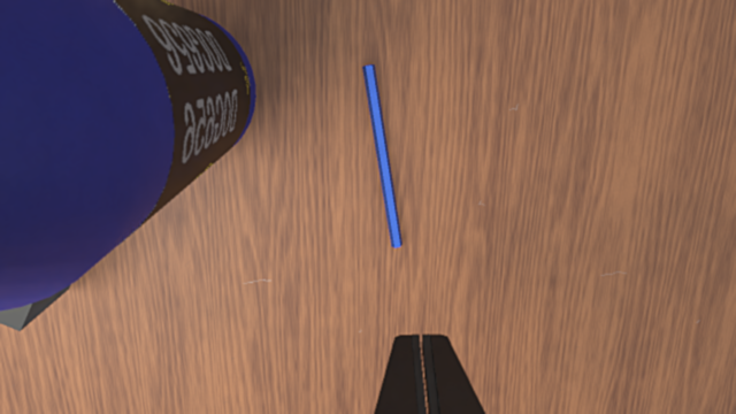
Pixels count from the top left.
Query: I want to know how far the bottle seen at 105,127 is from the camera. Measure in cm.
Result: 8 cm
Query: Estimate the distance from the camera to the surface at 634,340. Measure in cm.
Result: 26 cm
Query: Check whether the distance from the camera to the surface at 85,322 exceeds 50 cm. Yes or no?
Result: No
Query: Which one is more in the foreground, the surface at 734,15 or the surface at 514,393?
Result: The surface at 734,15
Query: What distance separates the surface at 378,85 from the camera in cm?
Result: 22 cm
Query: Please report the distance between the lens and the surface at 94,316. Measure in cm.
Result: 23 cm
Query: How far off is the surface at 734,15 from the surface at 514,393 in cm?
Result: 20 cm
